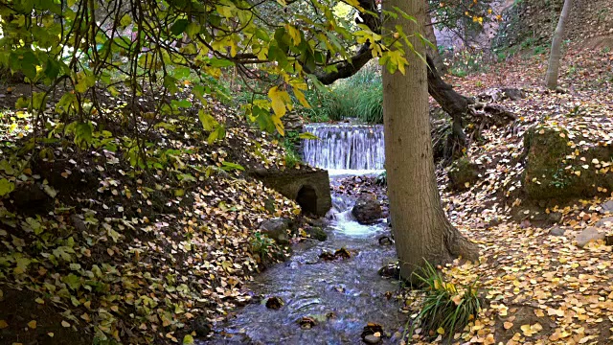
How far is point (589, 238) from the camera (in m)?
4.410
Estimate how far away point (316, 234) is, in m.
7.238
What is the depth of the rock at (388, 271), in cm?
547.3
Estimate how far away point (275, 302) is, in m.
4.773
